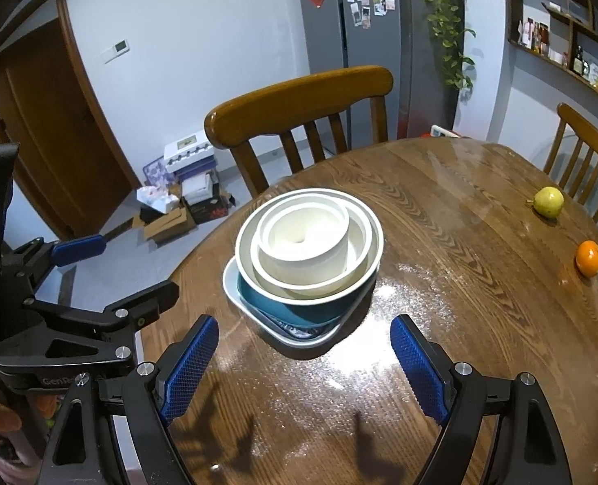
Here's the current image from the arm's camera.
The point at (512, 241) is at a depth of 276mm.
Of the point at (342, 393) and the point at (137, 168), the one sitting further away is the point at (137, 168).
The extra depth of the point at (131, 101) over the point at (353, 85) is 648mm.
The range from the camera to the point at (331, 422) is 187mm.
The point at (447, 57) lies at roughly 792mm from the camera.
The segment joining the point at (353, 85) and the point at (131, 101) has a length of 1428mm.
